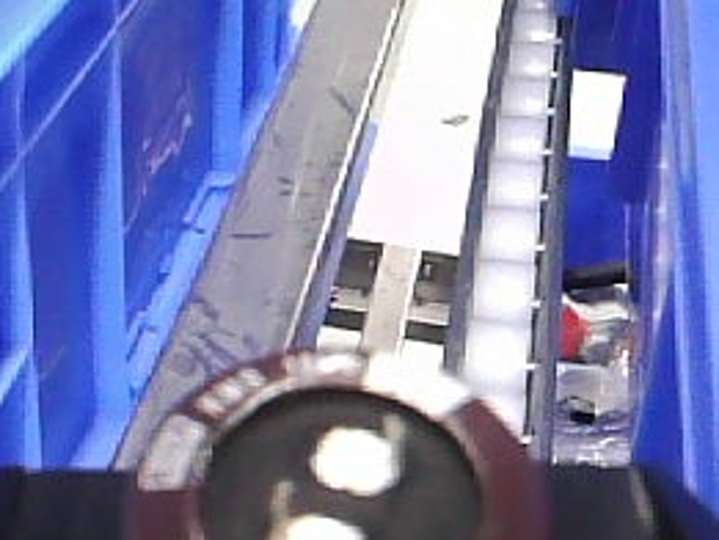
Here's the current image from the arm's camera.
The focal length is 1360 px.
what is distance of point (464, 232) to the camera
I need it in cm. 53.8 centimeters
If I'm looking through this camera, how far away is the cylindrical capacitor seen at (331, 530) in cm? 9.1 centimeters
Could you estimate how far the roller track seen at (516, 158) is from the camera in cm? 59.1 centimeters
